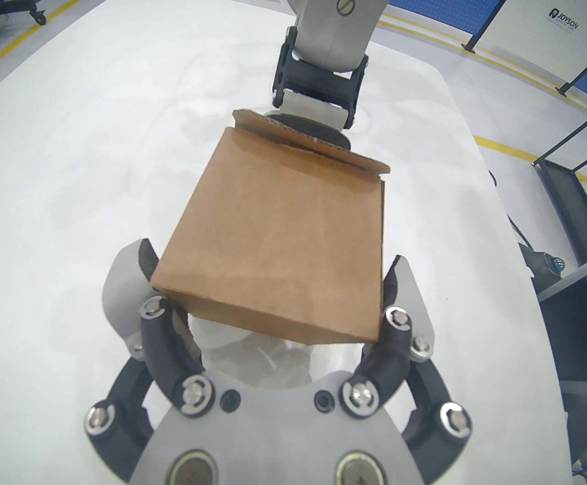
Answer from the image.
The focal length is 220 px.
Prompt: What's the distance from my viewpoint to the spot at pixel (227, 143)? In centimeters, please. Digits only.
Response: 10.0

Prompt: Pick the farther one: the spot at pixel (506, 106) or the spot at pixel (83, 155).
Response: spot at pixel (506, 106)

Prompt: Distance of the spot at pixel (395, 109) relative to the spot at pixel (388, 344)? In centimeters, please. Digits only.
Response: 33.9

